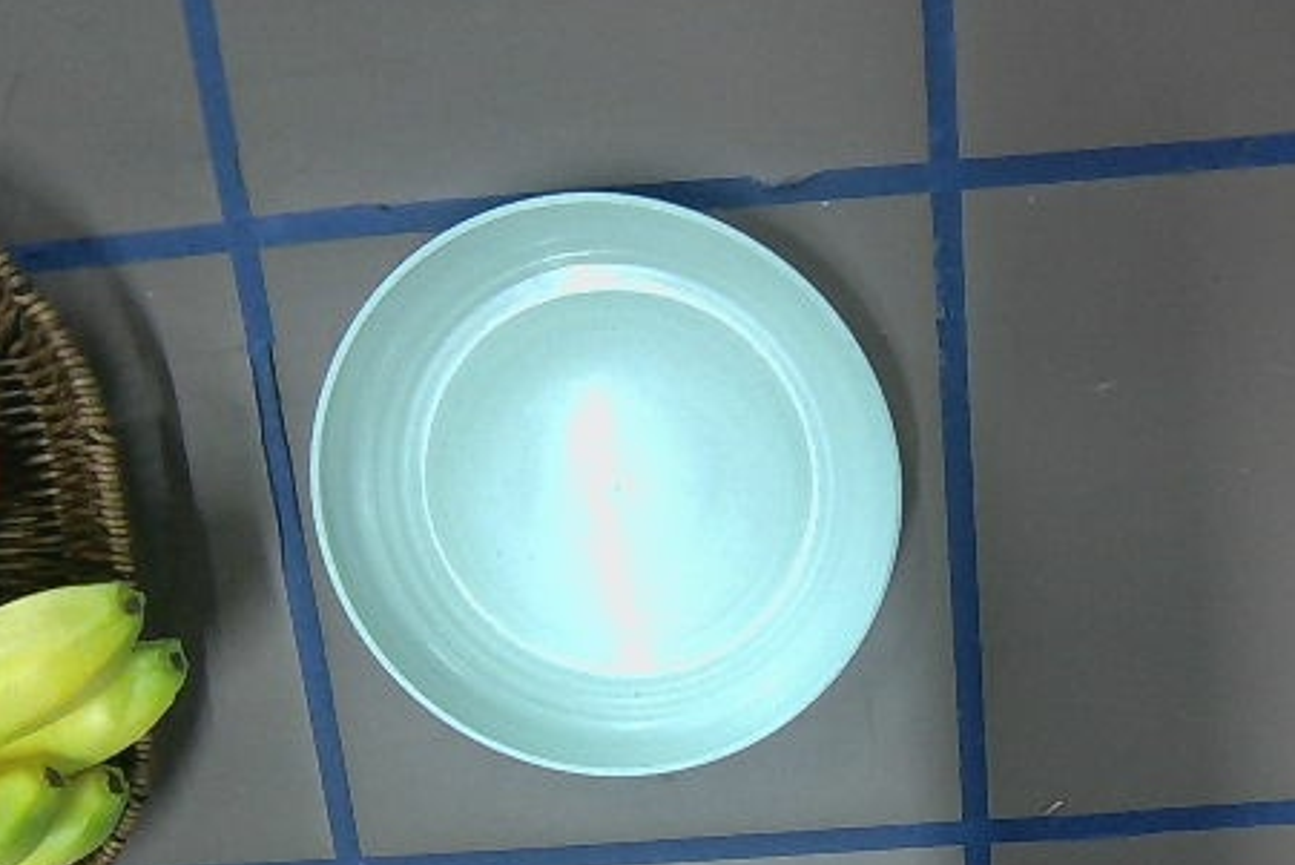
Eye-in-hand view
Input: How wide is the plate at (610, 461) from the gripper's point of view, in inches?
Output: 7.7
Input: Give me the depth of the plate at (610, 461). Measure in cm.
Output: 46.2
